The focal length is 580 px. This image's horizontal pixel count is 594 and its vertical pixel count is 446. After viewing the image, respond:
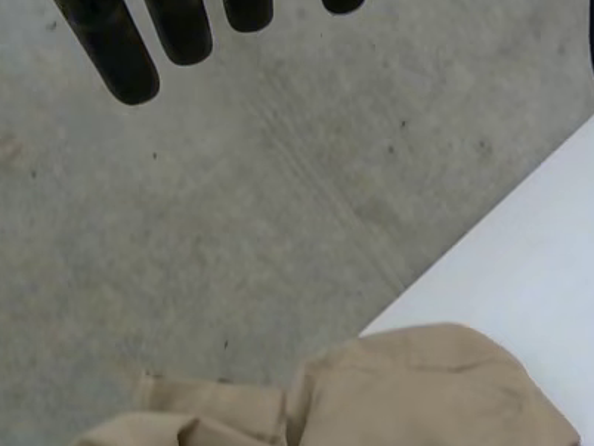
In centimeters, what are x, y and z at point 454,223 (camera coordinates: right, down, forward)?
(21.0, 0.1, 75.6)

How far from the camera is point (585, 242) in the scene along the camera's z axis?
51.3 cm

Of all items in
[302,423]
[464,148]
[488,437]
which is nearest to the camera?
[488,437]

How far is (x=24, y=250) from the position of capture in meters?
0.631

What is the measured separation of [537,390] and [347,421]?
0.463ft

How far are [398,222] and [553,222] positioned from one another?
0.658 ft

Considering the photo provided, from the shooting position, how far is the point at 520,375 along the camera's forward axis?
0.368m

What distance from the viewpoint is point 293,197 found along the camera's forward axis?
2.306 ft

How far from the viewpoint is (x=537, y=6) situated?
791 mm

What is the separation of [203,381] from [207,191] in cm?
26.2

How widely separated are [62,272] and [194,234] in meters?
0.141

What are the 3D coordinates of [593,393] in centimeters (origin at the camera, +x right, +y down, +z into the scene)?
(18.7, 10.8, 35.1)

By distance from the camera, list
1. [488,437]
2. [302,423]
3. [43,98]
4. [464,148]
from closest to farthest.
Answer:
[488,437] < [302,423] < [43,98] < [464,148]

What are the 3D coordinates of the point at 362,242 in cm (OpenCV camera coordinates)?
(8.3, 2.5, 72.4)

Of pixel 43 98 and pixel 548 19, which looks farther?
pixel 548 19

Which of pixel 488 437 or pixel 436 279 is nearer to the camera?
pixel 488 437

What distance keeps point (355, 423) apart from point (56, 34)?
0.507m

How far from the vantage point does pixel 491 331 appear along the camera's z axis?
1.633 feet

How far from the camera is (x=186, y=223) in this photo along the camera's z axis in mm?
671

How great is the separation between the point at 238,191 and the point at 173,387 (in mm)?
274

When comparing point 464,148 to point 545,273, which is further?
point 464,148

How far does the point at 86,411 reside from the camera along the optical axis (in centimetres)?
64.3

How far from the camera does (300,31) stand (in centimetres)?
70.6
